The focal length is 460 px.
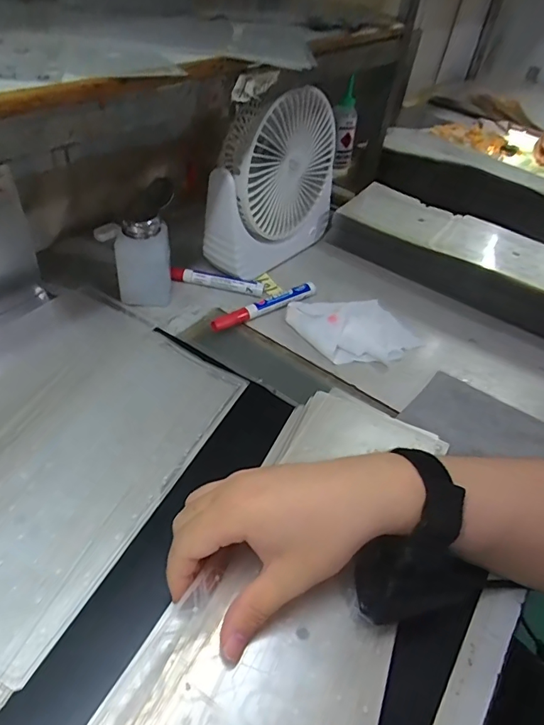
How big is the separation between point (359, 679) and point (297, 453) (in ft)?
0.516

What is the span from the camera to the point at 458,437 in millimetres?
433

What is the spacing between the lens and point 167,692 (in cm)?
25.2

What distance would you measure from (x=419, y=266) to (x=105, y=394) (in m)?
0.424

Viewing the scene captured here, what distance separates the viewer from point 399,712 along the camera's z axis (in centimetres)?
27.0

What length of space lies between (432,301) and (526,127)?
1382 millimetres

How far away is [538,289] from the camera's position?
20.79 inches

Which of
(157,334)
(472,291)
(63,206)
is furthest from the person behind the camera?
(63,206)

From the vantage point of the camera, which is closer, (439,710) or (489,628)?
(439,710)

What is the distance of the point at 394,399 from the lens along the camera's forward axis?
1.523 ft

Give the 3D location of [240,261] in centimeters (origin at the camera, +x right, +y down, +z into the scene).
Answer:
(-3.8, -12.1, 54.8)

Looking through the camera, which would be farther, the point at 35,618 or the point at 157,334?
the point at 157,334

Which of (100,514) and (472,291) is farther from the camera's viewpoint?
(472,291)

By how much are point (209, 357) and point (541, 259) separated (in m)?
0.431

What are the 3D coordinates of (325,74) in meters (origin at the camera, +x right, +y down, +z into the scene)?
(0.060, -0.324, 0.519)

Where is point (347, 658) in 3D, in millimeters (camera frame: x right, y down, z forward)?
(45, 175, 273)

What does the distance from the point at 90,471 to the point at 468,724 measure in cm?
30.5

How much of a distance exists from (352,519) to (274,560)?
0.050 meters

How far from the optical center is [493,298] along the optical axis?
22.31 inches

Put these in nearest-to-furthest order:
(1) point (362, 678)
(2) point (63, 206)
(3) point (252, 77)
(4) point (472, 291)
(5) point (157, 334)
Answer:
(1) point (362, 678) < (3) point (252, 77) < (5) point (157, 334) < (4) point (472, 291) < (2) point (63, 206)

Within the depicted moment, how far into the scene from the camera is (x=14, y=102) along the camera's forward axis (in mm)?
248

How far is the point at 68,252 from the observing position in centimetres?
60.9

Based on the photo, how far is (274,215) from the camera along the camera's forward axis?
21.93 inches
